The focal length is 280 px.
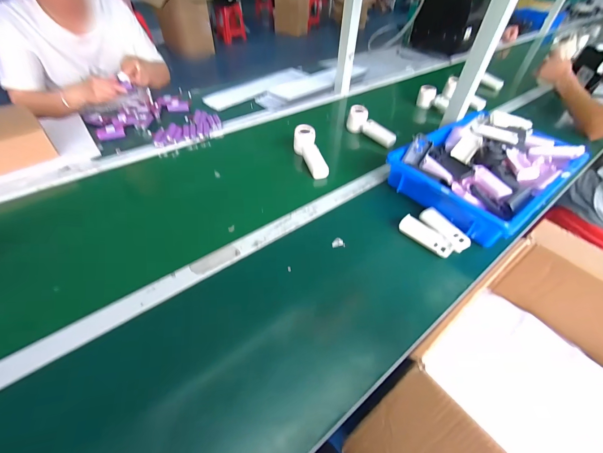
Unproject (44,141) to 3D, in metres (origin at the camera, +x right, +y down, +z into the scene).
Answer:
(-0.621, -0.205, 0.679)

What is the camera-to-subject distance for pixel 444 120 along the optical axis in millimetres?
801

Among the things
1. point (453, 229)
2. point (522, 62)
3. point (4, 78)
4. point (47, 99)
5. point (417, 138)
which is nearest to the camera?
point (453, 229)

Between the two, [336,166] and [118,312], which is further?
[336,166]

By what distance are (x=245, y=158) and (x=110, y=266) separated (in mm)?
523

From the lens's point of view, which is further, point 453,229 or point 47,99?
point 47,99

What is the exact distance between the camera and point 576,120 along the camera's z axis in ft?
3.292

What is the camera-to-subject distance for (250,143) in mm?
979

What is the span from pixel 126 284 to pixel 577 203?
1.550m

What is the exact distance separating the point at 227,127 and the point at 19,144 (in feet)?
1.606

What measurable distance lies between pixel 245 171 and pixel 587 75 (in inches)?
57.21

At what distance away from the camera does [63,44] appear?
0.890 m

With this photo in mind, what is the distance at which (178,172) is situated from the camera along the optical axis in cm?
86.1

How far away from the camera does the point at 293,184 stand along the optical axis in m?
1.047

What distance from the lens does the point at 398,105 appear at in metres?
1.520

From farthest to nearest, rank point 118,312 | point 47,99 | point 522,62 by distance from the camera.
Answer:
point 522,62 → point 47,99 → point 118,312

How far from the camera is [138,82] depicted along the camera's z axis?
860 millimetres

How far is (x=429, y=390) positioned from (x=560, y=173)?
56.2cm

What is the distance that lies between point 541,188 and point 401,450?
0.572 m

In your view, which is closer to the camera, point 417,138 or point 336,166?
point 417,138

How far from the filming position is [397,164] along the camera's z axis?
0.633 m

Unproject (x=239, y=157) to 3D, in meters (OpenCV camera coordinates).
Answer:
(-0.213, -0.240, 0.974)

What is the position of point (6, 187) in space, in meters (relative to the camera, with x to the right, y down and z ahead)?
(-0.639, -0.084, 0.608)
